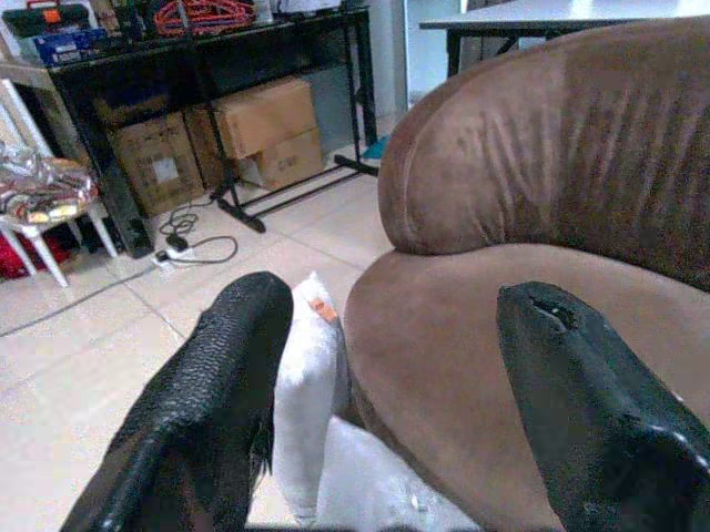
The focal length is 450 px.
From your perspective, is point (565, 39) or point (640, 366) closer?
point (640, 366)

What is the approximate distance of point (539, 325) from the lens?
3.16 inches

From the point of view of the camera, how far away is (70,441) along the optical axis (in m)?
1.056

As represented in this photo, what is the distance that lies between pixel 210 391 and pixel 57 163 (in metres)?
1.816

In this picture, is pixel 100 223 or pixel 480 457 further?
pixel 100 223

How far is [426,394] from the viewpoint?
0.587m

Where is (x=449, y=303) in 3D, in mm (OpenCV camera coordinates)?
(140, 60, 700)

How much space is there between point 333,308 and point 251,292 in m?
0.722

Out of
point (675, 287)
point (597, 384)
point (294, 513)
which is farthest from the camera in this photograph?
point (294, 513)

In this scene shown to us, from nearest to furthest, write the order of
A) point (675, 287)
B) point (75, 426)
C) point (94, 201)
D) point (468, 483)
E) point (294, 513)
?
point (468, 483), point (675, 287), point (294, 513), point (75, 426), point (94, 201)

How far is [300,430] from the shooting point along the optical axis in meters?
0.722

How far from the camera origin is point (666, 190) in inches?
27.85

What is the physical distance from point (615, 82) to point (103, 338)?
4.728 ft

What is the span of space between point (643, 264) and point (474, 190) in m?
0.311

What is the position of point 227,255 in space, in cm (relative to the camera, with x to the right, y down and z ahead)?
(-48.9, -3.2, 168.5)

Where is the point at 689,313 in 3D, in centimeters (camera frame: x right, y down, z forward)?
(48.2, 7.2, 65.7)

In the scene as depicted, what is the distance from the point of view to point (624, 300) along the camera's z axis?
0.681 meters

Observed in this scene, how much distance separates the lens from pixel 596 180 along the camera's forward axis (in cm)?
77.1

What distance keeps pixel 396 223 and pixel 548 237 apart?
292 mm

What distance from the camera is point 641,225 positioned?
29.24 inches

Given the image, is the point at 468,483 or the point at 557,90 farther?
the point at 557,90

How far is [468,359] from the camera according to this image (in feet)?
1.982

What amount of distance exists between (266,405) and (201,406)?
21 mm
